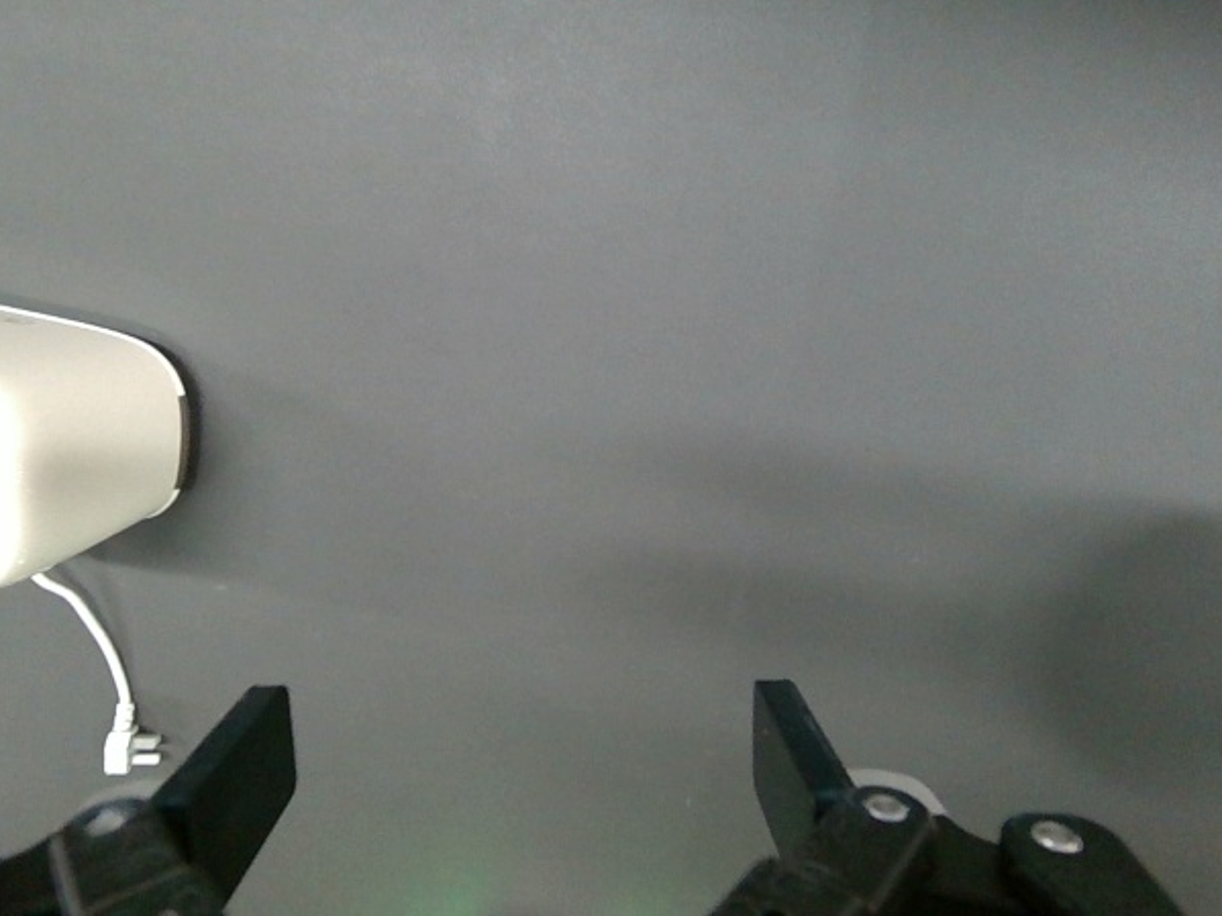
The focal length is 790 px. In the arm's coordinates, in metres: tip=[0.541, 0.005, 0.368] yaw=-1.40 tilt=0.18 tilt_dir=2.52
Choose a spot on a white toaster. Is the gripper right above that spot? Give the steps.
White toaster: at (37, 447)
Spot straight below the gripper: (631, 409)
Error right in the picture ≈ -0.314 m
Error up in the picture ≈ 0.003 m
Picture right, in the arm's axes = (cos(yaw), sin(yaw)) = (cos(-1.40), sin(-1.40)) = (0.170, -0.985)
Picture up, in the arm's axes = (-sin(yaw), cos(yaw)) = (0.985, 0.170)
Move = error right × picture right + error up × picture up = -0.314 × (0.170, -0.985) + 0.003 × (0.985, 0.170) = (-0.050, 0.310) m
New position = tip + move = (0.541, 0.005) + (-0.050, 0.310) = (0.491, 0.315) m
Length of the move = √((-0.050)² + 0.310²) = 0.314 m
Lined up (within 0.02 m)? 0.314 ≥ 0.02, so no
